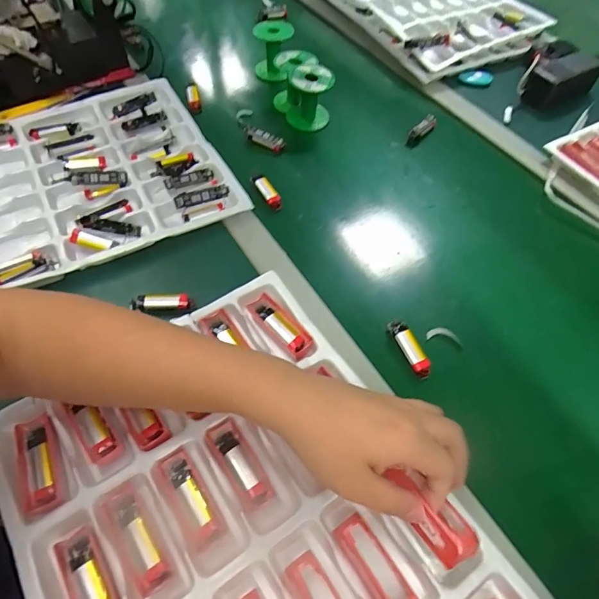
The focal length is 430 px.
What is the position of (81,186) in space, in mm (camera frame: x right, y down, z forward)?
(-286, -148, 566)

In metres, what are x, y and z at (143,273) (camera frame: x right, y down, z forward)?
(-0.191, -0.032, 0.530)

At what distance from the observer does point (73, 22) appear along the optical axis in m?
0.71

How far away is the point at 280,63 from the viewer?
69.3 centimetres

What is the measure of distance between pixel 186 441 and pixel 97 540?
0.319 feet

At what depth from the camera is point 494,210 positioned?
61.3 cm

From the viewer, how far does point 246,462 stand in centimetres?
37.7

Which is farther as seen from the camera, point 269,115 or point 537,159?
point 269,115

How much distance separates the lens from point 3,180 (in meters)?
0.59

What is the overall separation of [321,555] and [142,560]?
0.14 m

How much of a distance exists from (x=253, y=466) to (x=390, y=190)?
1.443 ft

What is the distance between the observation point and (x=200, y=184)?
0.59m

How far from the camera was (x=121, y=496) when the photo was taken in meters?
0.36

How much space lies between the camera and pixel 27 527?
1.119 ft

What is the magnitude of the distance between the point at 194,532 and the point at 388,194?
0.50 metres

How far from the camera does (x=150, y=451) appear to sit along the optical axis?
379mm

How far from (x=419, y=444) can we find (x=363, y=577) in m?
0.12

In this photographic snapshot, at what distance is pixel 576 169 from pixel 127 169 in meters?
0.65

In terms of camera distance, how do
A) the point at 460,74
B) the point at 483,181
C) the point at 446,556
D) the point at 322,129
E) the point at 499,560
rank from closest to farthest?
the point at 446,556, the point at 499,560, the point at 483,181, the point at 322,129, the point at 460,74

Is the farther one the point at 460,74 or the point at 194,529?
the point at 460,74

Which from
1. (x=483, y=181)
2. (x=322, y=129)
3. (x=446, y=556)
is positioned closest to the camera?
(x=446, y=556)

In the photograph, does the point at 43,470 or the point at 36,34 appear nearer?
the point at 43,470

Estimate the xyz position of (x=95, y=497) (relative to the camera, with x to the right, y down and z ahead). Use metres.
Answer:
(-0.168, 0.164, 0.357)
